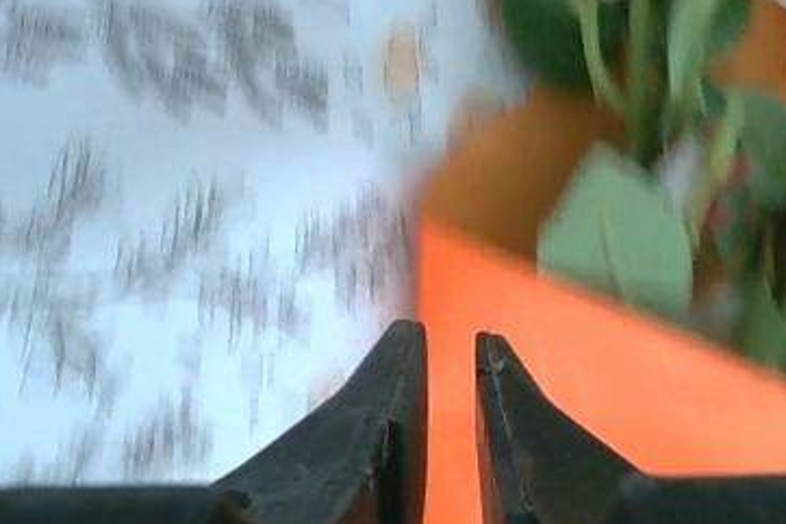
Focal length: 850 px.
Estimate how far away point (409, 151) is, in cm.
18.8
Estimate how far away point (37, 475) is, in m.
0.153
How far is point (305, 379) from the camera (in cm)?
18.2
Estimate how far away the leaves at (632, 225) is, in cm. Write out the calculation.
Actual size ≈ 2.6 cm
Edge pixels: (605, 293), (651, 180)
Apparent size = √((651 - 605)² + (293 - 180)²) = 122 px
Depth = focal length · actual size / apparent size = 850 · 2.6 / 122 = 18.1 cm
